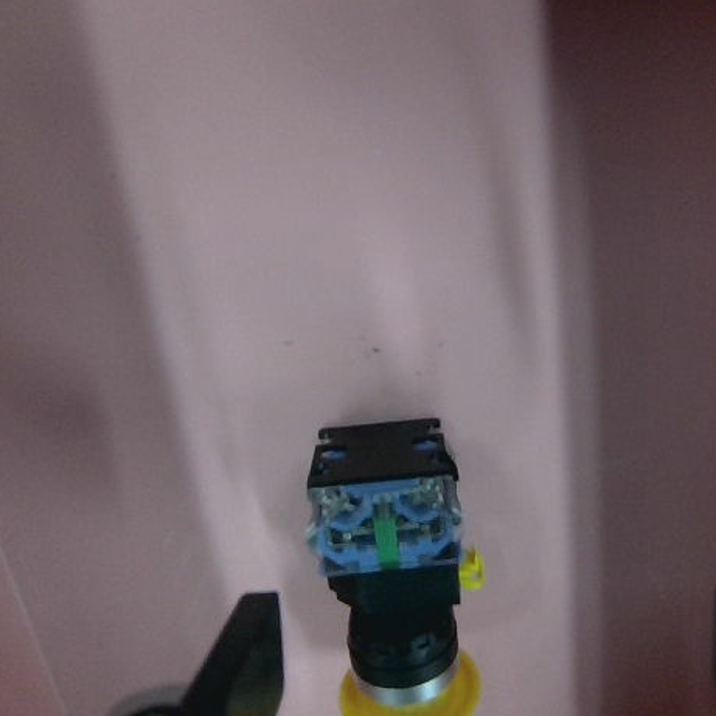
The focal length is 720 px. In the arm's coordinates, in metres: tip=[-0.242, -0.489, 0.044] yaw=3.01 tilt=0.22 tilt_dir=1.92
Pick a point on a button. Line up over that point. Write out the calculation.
Button: at (387, 576)
Going straight down, the gripper lands at: (467, 510)
Gap right in the image ≈ -0.023 m
Gap up in the image ≈ 0.001 m
Image right, in the arm's axes = (cos(yaw), sin(yaw)) = (cos(3.01), sin(3.01)) = (-0.991, 0.131)
Image up, in the arm's axes = (-sin(yaw), cos(yaw)) = (-0.131, -0.991)
Move = gap right × image right + gap up × image up = -0.023 × (-0.991, 0.131) + 0.001 × (-0.131, -0.991) = (0.023, -0.004) m
New position = tip + move = (-0.242, -0.489) + (0.023, -0.004) = (-0.219, -0.493) m
Distance to move = √(0.023² + (-0.004)²) = 0.023 m
Lined up before the move (within 0.02 m)? 0.023 ≥ 0.02, so no
